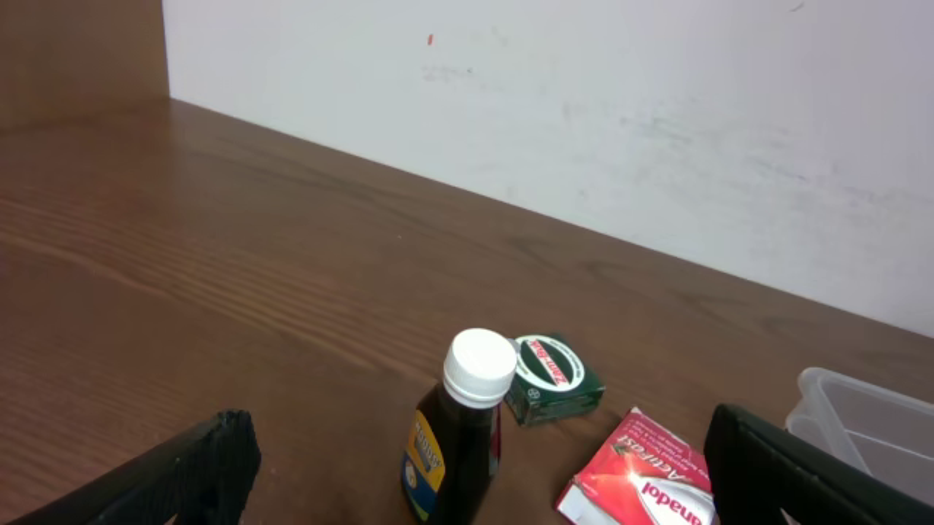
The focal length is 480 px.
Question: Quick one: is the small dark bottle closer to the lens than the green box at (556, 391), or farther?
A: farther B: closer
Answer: B

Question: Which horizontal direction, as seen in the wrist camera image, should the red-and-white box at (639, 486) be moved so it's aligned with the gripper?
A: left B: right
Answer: A

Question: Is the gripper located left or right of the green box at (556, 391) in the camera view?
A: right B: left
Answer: B

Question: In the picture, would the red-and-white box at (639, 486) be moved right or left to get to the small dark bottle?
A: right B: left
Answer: B

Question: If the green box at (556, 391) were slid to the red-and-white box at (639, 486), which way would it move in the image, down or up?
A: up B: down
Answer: B

